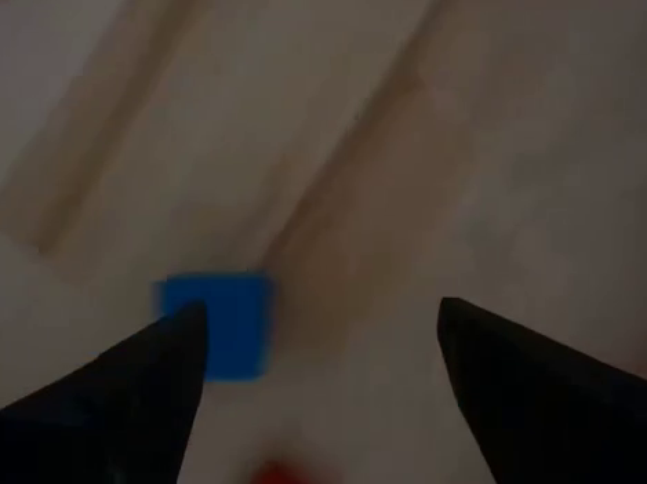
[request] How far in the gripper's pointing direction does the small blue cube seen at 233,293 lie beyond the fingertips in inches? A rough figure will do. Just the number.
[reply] 1
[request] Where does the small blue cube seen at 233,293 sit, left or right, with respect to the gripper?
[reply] left
